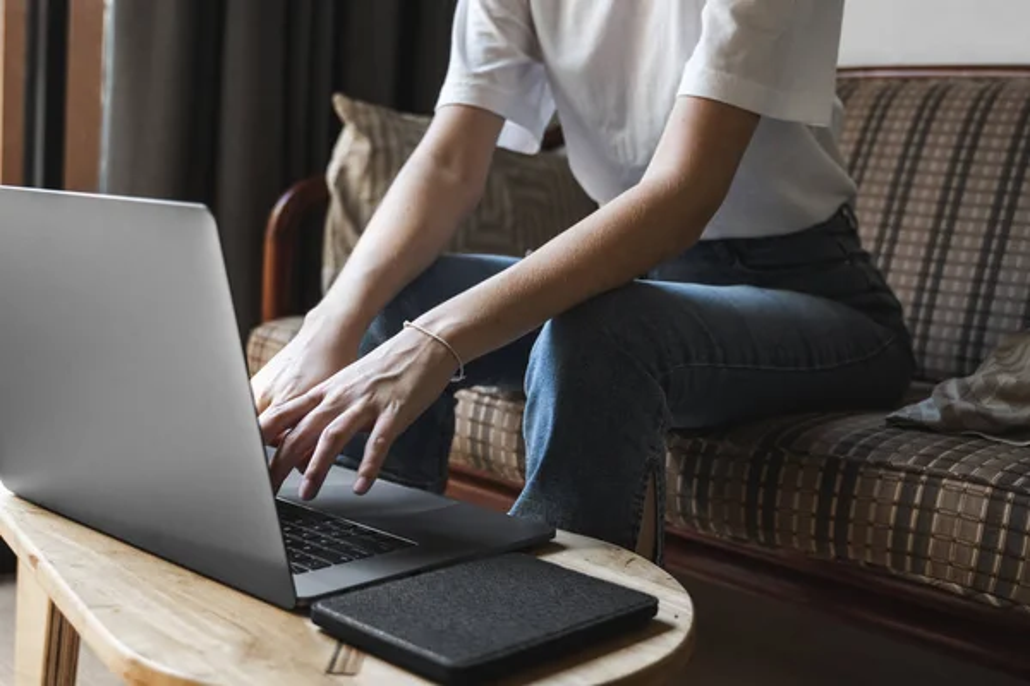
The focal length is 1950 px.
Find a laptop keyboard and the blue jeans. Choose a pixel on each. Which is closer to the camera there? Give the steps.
Laptop keyboard: at (328, 539), depth ~ 163.6 cm
Blue jeans: at (668, 367), depth ~ 191.8 cm
Compare the depths: 163.6 < 191.8
Closer: laptop keyboard
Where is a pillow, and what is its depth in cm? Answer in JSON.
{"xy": [488, 228], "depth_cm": 292.6}
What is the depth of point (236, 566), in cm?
153.6
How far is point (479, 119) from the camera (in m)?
2.33
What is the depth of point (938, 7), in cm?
304.9
